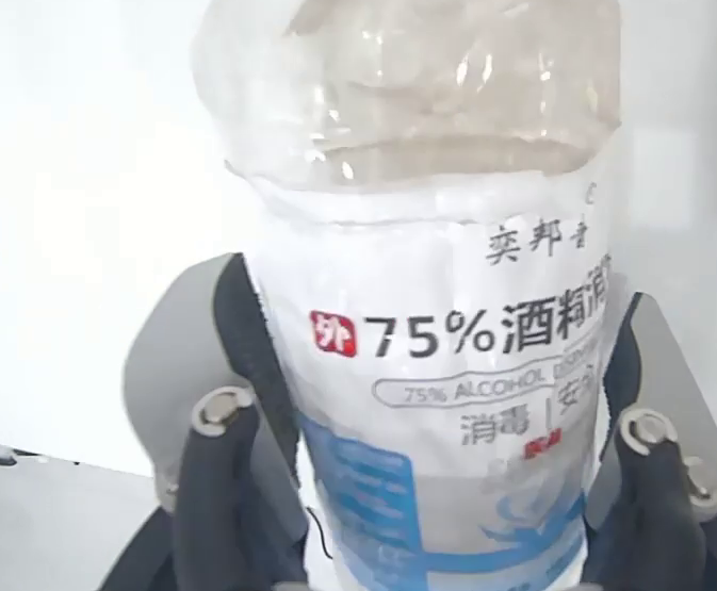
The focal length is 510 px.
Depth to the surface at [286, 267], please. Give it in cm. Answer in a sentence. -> Measured from the camera, the surface at [286, 267] is 8.0 cm away.
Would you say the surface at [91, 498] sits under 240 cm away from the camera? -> Yes
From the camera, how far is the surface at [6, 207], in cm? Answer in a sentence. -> Seen from the camera, the surface at [6, 207] lies at a depth of 18.2 cm.
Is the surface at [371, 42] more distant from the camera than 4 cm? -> Yes
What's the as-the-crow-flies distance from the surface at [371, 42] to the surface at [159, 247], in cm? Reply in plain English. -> Straight-line distance, the surface at [371, 42] to the surface at [159, 247]: 12.5 cm.
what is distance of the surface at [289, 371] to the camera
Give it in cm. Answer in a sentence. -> From the lens, the surface at [289, 371] is about 9.7 cm away.
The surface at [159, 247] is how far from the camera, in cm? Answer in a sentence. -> Measured from the camera, the surface at [159, 247] is 16.9 cm away.
